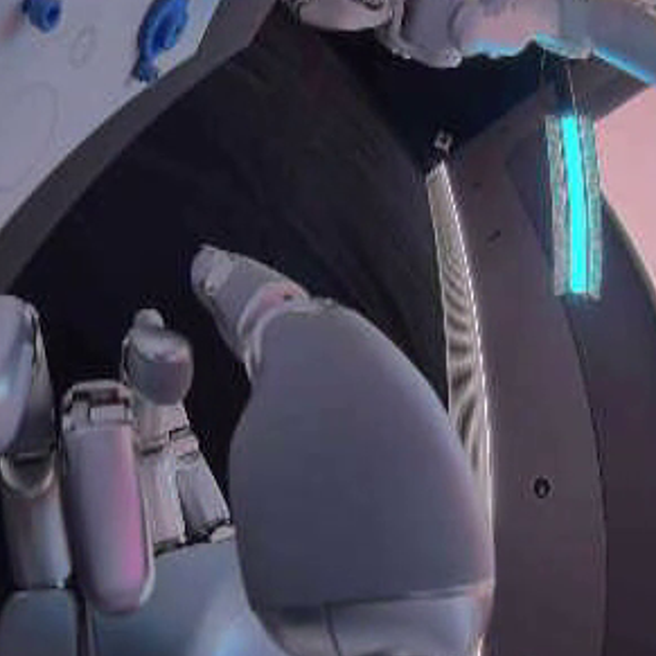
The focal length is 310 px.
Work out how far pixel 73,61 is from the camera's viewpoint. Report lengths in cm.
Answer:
12.0 centimetres, roughly.
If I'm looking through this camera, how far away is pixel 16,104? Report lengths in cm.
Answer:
Somewhere near 9.0 centimetres.
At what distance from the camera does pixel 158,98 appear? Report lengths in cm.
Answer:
Roughly 32.9 centimetres from the viewpoint.
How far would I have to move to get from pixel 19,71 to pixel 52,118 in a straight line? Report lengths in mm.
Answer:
Around 62 millimetres.
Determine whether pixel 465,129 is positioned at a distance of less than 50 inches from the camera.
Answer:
no
